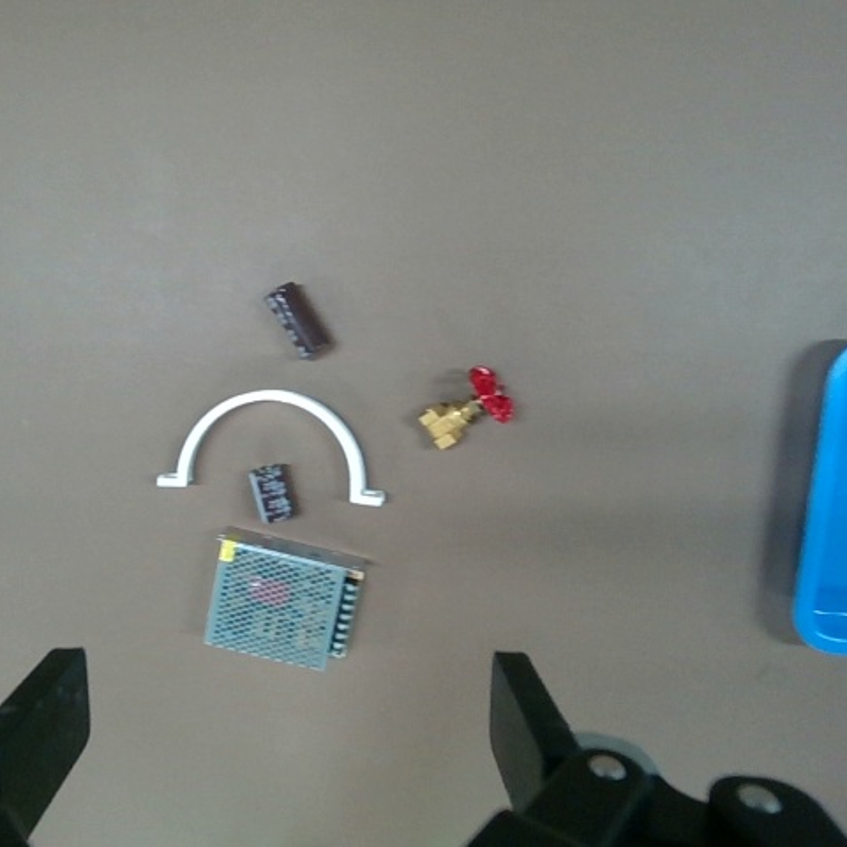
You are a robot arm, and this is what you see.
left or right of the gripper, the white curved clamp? Right.
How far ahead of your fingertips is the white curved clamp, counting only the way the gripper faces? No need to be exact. Approximately 43 cm.
